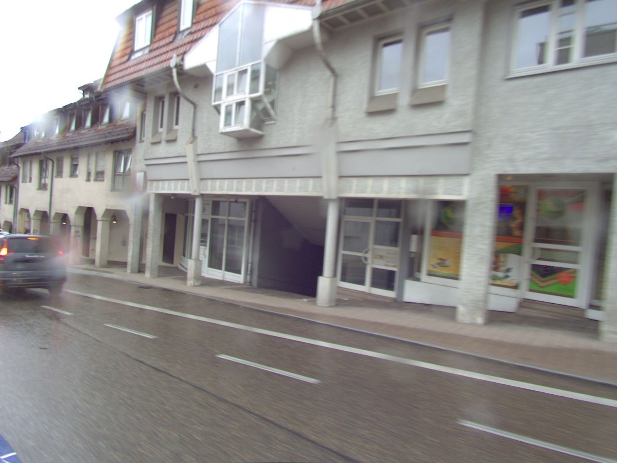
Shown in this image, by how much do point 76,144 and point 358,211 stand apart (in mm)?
17076

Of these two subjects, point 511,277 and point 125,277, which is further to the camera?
point 125,277

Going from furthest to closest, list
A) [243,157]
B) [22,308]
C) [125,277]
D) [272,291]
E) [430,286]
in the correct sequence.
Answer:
[125,277] > [272,291] > [243,157] > [430,286] > [22,308]

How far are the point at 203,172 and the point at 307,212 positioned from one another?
3.84 meters

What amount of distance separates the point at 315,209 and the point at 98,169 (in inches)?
526

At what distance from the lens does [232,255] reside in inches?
856

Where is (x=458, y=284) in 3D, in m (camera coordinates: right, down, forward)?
(3.66, 1.27, 9.74)

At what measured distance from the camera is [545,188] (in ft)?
28.7

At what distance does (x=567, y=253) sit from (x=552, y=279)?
0.61 metres

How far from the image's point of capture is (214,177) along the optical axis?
12.3m

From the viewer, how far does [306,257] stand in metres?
16.1

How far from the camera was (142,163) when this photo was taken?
16.1 meters

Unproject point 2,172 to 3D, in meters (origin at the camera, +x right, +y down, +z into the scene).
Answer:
(-25.72, -4.84, 30.68)

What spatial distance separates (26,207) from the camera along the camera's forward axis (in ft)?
87.1

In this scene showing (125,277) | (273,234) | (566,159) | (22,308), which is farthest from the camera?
(125,277)

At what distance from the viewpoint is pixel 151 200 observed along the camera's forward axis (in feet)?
50.1

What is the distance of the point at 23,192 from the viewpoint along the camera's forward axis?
1065 inches

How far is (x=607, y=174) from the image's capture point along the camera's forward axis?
8.13 m

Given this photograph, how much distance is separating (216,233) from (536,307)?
42.8 ft

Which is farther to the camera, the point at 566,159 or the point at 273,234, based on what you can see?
the point at 273,234

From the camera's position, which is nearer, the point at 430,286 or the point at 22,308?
the point at 22,308

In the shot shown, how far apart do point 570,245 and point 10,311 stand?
11733 mm

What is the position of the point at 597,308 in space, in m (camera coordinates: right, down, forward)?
(5.71, 1.48, 8.05)
